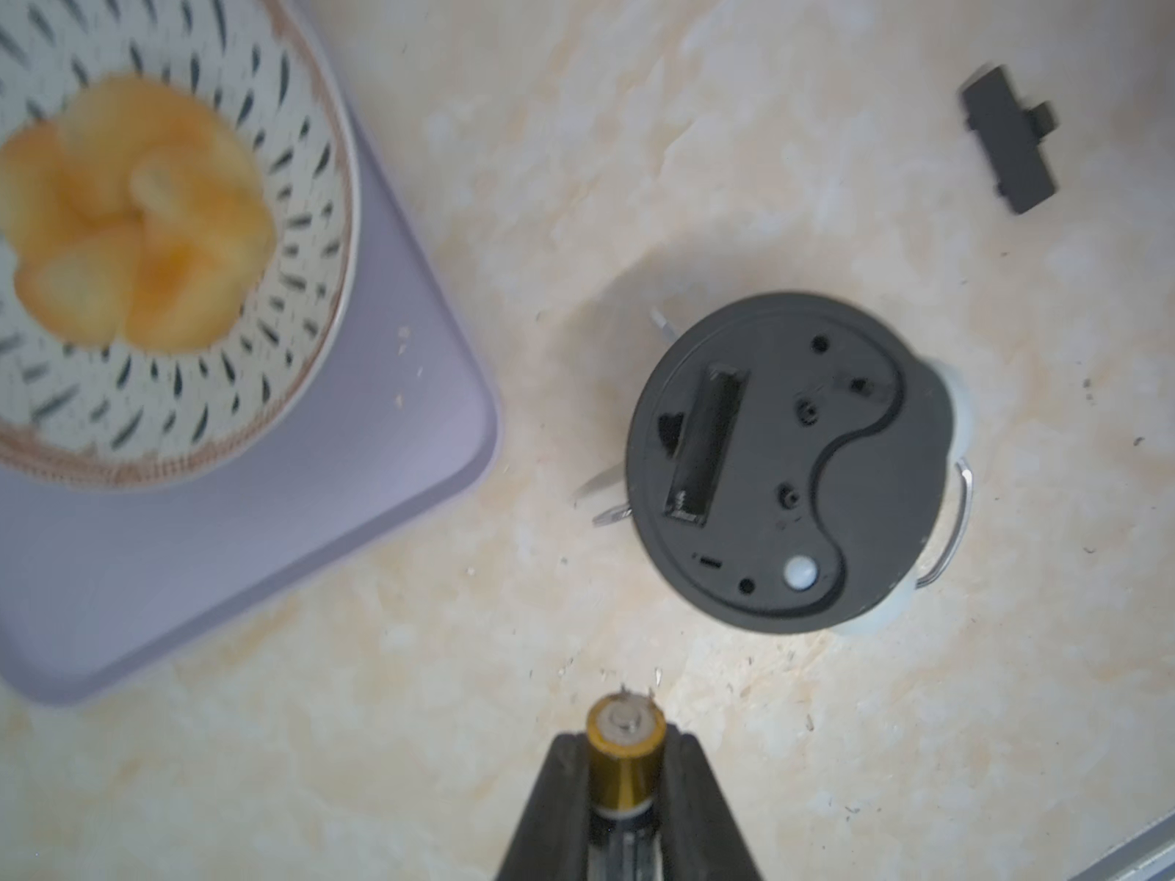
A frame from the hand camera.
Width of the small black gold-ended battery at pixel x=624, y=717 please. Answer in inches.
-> 0.4 inches
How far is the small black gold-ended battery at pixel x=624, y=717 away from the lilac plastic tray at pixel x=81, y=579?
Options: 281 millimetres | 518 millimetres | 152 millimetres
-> 281 millimetres
